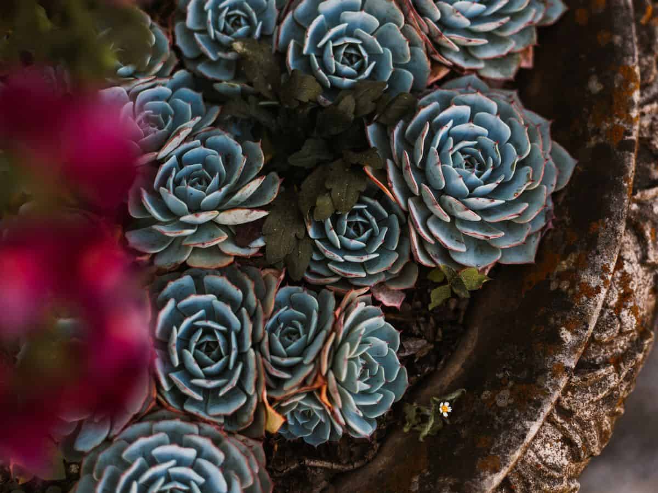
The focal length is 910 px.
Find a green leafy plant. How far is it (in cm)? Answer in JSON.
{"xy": [454, 283], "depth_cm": 65.5}
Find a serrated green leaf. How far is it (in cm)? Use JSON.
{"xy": [283, 227], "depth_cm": 63.9}
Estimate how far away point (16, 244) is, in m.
0.578
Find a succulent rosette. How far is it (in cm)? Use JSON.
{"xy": [472, 174], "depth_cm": 62.7}
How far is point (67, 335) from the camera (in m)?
0.588
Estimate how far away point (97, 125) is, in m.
0.584
